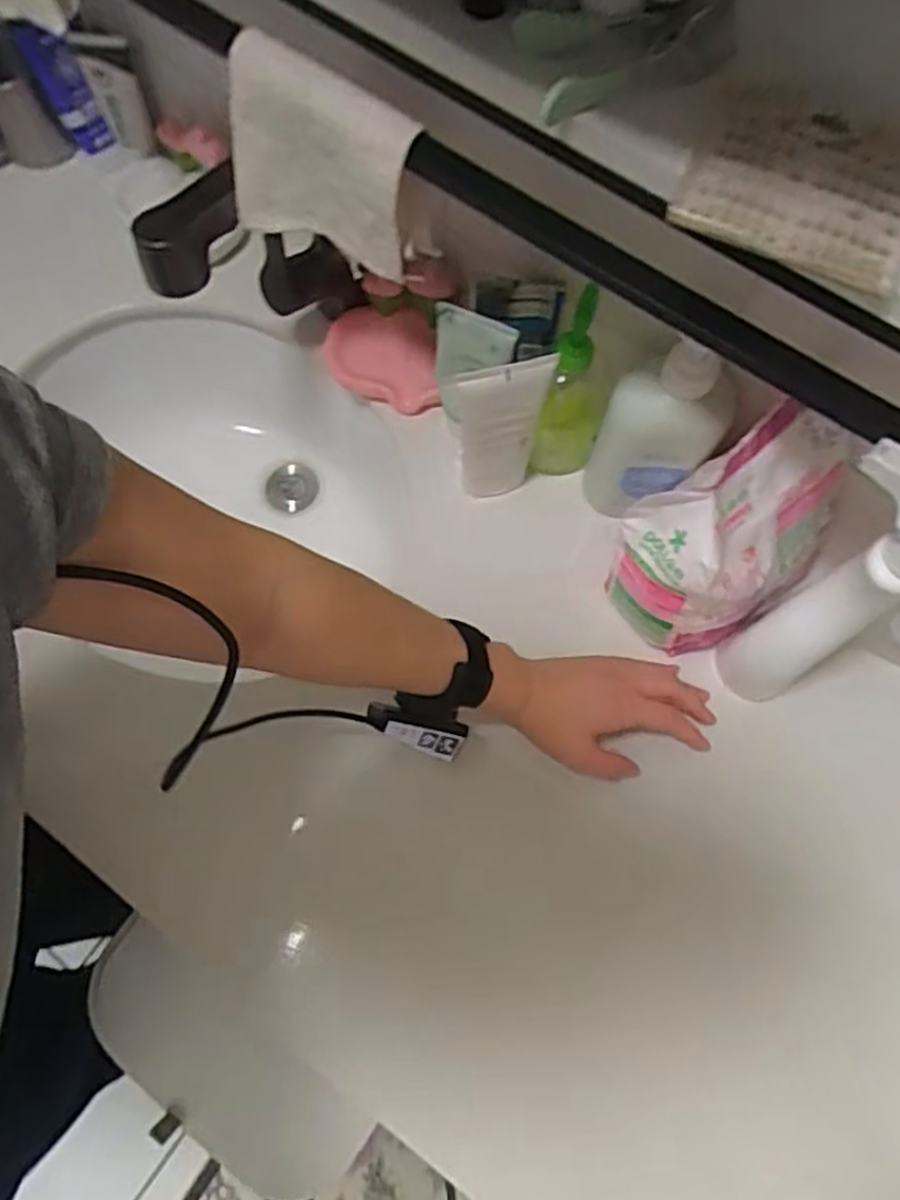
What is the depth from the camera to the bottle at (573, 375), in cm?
60.8
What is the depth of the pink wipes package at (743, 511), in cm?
54.4
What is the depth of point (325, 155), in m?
0.45
